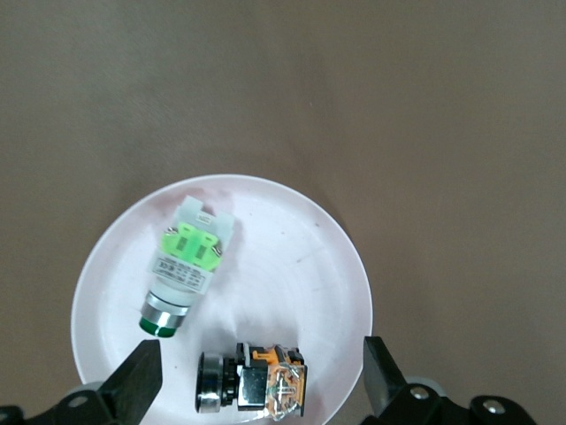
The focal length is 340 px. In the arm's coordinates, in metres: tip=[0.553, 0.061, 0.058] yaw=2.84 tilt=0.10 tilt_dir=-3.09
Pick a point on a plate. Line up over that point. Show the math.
Plate: pixel (289, 285)
Where the gripper would land: (261, 303)
Gap right in the image ~ 0.020 m
Gap up in the image ~ 0.012 m
Image right, in the arm's axes = (cos(yaw), sin(yaw)) = (cos(2.84), sin(2.84)) = (-0.955, 0.297)
Image up, in the arm's axes = (-sin(yaw), cos(yaw)) = (-0.297, -0.955)
Move = gap right * image right + gap up * image up = 0.020 * (-0.955, 0.297) + 0.012 * (-0.297, -0.955) = (-0.023, -0.006) m
New position = tip + move = (0.553, 0.061) + (-0.023, -0.006) = (0.530, 0.055) m
Length of the move = sqrt((-0.023)**2 + (-0.006)**2) = 0.024 m
Lined up already (within 0.02 m)? 0.024 >= 0.02, so no
